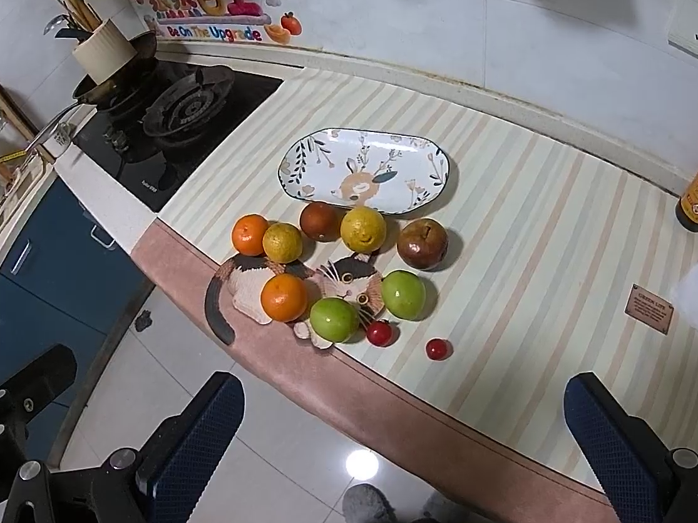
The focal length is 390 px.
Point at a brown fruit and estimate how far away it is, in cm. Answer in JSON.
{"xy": [422, 244], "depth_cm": 47.9}
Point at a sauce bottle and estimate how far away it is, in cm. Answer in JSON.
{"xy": [696, 199], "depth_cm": 45.4}
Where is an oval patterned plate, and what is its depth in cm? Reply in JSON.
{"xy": [383, 171], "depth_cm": 59.9}
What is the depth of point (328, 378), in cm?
46.5
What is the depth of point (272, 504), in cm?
105.3
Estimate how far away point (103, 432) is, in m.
1.189
